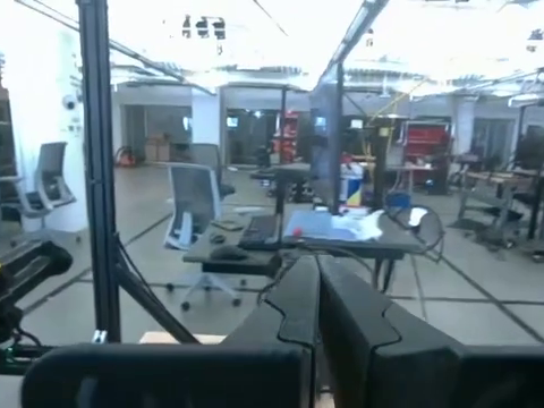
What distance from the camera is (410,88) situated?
453.7cm

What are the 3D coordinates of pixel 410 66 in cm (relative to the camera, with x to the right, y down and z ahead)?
(169.5, -167.9, 445.4)

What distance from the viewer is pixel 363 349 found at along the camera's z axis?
2.50 inches

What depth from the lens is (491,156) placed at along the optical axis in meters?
4.587

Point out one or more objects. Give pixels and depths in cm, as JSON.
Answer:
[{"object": "office chair", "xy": [189, 204], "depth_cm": 274.9}]

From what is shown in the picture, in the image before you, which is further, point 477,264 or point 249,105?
point 249,105

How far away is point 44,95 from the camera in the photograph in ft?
13.005

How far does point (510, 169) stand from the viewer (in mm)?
4540

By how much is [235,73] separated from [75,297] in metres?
3.087

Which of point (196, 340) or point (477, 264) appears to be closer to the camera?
point (196, 340)

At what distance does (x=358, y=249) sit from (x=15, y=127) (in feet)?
12.975

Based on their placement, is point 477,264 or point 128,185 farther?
point 128,185

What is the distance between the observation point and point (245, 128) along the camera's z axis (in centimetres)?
456.5

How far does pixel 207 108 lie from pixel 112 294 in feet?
13.484

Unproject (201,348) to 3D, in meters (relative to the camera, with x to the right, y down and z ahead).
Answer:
(-0.007, 0.014, 0.036)

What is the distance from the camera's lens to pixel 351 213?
57.09 inches

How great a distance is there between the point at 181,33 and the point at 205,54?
0.354 m

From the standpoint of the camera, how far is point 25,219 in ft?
13.024
